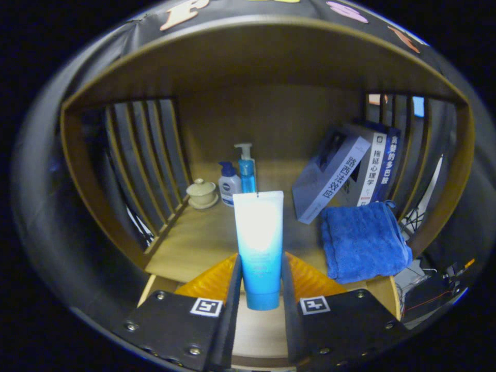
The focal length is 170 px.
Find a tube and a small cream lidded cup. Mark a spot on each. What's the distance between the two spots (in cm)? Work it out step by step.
Tube: pixel (259, 248), depth ≈ 12.7 cm
Small cream lidded cup: pixel (201, 193), depth ≈ 42.6 cm
Difference across the image ≈ 16.6 cm
Depth difference = 42.6 - 12.7 = 29.9 cm
Straight-line distance = √(difference across the image² + depth difference²) = √(16.6² + 29.9²) = 34.2 cm
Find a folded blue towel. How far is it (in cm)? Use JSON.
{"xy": [364, 239], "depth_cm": 25.4}
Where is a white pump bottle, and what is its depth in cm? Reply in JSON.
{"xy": [229, 185], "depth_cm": 41.8}
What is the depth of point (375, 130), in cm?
26.6
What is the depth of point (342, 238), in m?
0.261
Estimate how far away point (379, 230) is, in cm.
26.4
